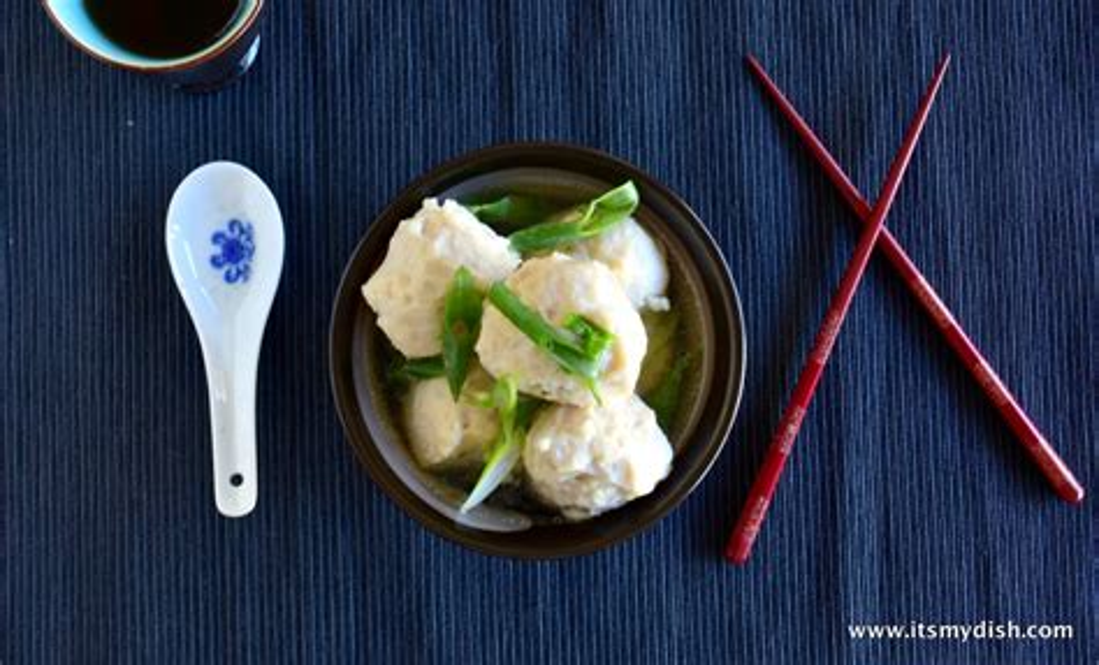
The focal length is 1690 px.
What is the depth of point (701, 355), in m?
0.647
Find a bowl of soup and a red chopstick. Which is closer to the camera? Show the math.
Bowl of soup: pixel (539, 348), depth ≈ 58.6 cm
Red chopstick: pixel (828, 334), depth ≈ 70.8 cm
Compare the depths: 58.6 < 70.8
Answer: bowl of soup
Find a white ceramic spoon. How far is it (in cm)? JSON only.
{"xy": [230, 307], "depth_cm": 70.3}
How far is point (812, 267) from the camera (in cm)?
72.1
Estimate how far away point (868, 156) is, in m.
0.728
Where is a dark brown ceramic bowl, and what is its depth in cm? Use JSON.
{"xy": [687, 293], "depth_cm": 65.1}
